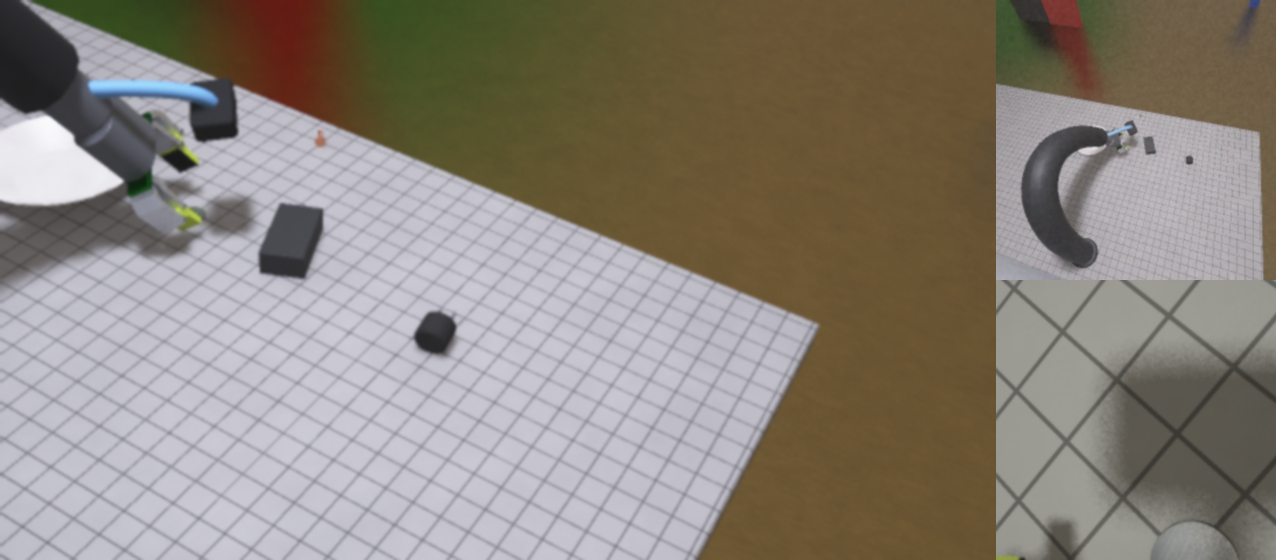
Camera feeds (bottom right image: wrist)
What's the depth of pixel (1120, 507) in this frame?

12.8 centimetres

closer one? pixel (1006, 533) / pixel (1260, 485)

Pixel (1260, 485)

What's the camera's distance to pixel (1234, 362)?

12.0 centimetres

